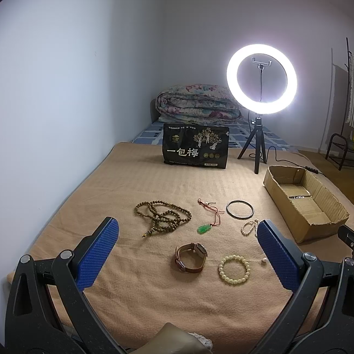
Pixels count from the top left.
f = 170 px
Q: Please work out how wide the black snack bag at x=195, y=148 is. I need it in mm.
A: Maybe 150 millimeters.
Q: Tell me how far it is between the black snack bag at x=195, y=148 and the folded quilt at x=199, y=105. I need it in mm.
A: Around 815 millimeters.
Q: Order the tan blanket at x=158, y=305 and the folded quilt at x=199, y=105 by distance to the camera: which is closest?
A: It looks like the tan blanket is nearer.
